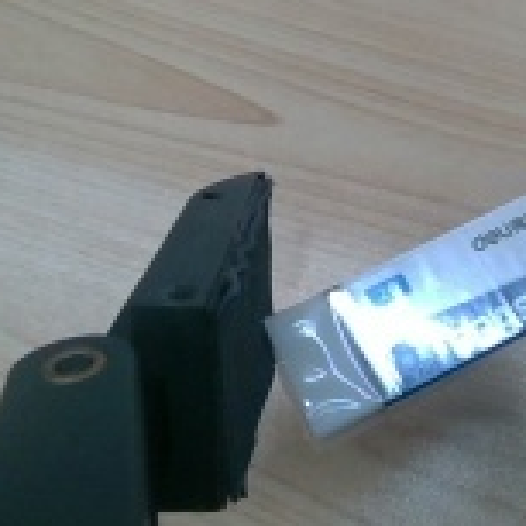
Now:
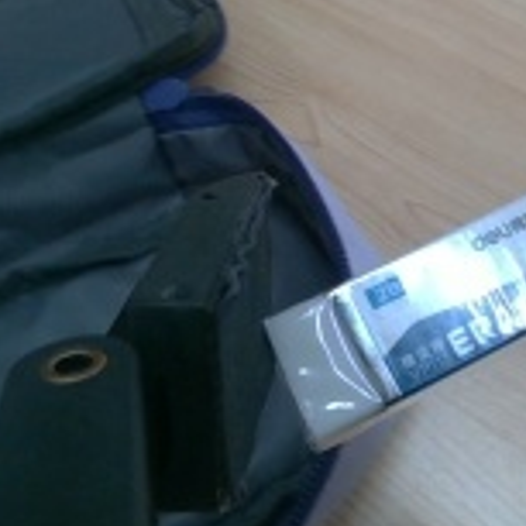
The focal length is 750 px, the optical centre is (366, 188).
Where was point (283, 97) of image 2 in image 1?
out of view
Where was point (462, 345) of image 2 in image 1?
moved
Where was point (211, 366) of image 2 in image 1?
on the gripper
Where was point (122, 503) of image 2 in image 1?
on the gripper
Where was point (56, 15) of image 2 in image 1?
out of view
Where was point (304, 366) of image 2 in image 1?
moved
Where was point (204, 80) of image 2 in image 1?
out of view
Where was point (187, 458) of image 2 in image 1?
on the gripper
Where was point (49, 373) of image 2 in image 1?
on the gripper
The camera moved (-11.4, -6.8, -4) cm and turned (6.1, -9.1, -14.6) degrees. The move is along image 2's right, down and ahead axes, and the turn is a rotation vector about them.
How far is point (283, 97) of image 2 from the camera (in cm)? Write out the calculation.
Same point in image 1: out of view, so can't triangulate
Depth by eye ~ 26.9 cm
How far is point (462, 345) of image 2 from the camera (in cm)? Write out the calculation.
Same point in image 1: it moved, so can't triangulate
Depth by eye ~ 9.0 cm
